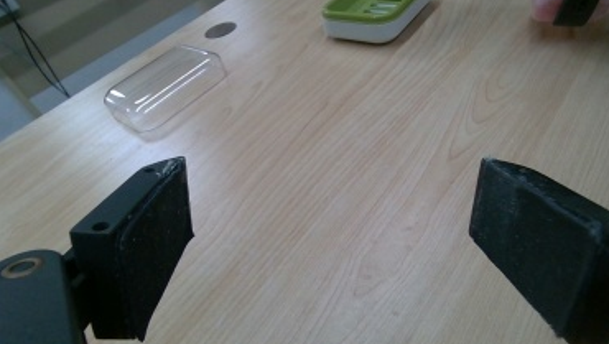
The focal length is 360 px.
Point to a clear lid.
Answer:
[163,88]

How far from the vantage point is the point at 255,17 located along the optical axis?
1.713ft

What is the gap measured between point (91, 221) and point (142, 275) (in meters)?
0.015

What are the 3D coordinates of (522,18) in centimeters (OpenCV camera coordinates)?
(22.6, -15.9, 37.3)

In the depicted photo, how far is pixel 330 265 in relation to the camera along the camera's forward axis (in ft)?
0.772

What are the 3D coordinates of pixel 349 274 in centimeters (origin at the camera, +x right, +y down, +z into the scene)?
(2.9, 6.5, 22.9)

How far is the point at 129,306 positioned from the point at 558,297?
0.086 meters

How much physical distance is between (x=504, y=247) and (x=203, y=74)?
396 mm

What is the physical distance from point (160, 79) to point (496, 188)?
1.373ft

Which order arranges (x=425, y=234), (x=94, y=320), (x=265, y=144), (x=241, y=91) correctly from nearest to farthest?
1. (x=94, y=320)
2. (x=425, y=234)
3. (x=265, y=144)
4. (x=241, y=91)

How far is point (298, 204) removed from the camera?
27.4 cm

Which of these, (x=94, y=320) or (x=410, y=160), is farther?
(x=410, y=160)

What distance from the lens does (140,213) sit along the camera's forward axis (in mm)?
72

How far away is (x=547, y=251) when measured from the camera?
0.250 ft

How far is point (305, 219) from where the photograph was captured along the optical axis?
10.39 inches

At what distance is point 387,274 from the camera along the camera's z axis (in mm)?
223

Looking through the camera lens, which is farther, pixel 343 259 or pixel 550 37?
pixel 550 37

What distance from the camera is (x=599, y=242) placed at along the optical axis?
6.5cm
